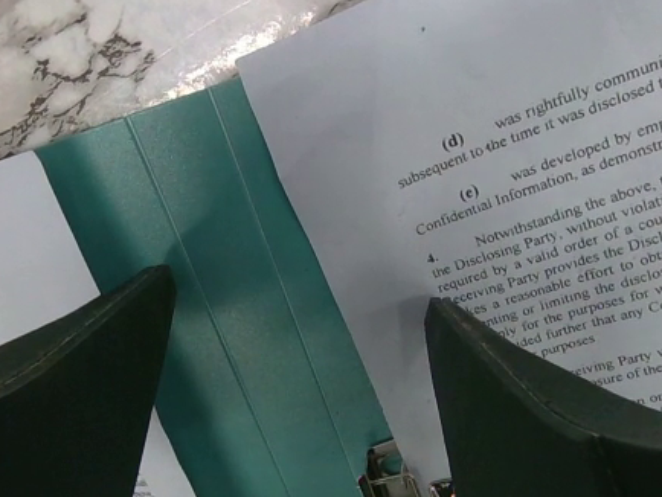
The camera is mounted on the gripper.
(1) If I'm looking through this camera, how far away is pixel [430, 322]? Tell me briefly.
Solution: Roughly 14.6 centimetres from the viewpoint.
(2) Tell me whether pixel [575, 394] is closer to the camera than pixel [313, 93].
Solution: yep
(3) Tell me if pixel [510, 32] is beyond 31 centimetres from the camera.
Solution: nope
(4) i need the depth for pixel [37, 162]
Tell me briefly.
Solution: Around 14.4 centimetres.
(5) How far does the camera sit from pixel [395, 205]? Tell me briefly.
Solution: The camera is 14.2 centimetres from pixel [395, 205].
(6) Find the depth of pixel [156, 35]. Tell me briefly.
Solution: 13.2 centimetres or so.
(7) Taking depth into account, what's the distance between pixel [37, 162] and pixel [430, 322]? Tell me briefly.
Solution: Straight line: 10.4 centimetres.
